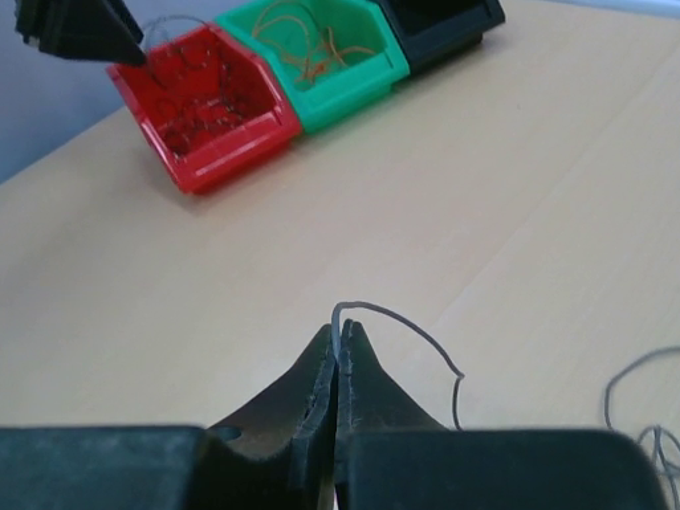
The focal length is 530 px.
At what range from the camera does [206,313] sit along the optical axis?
1.255 feet

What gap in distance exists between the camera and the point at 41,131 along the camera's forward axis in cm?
64.0

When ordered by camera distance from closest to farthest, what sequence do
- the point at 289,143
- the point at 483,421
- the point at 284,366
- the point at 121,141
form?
the point at 483,421, the point at 284,366, the point at 289,143, the point at 121,141

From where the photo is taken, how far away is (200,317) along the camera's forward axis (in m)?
0.381

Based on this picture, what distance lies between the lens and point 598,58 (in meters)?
0.488

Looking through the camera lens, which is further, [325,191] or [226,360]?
[325,191]

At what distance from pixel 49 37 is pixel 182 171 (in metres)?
0.140

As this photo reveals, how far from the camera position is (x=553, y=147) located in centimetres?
41.8

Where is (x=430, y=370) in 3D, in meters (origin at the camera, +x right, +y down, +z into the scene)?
(0.054, 0.069, 0.309)

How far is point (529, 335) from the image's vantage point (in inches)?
12.13

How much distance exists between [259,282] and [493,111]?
26.0cm

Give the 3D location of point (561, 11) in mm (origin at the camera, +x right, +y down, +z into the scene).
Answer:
(241, -266, 564)

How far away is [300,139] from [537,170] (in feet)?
0.728

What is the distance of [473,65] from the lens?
0.529 m

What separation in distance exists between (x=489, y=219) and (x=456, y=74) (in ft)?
0.691

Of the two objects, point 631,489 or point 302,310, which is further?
point 302,310

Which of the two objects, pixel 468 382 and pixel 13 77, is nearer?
pixel 468 382

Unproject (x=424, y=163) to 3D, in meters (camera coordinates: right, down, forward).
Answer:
(0.071, -0.077, 0.441)

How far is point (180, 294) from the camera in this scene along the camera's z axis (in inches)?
15.81

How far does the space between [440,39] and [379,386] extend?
48.2 cm

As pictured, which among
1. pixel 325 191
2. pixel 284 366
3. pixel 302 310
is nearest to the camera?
pixel 284 366

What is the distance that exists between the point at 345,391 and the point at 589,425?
22.4 centimetres

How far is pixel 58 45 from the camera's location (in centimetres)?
42.7
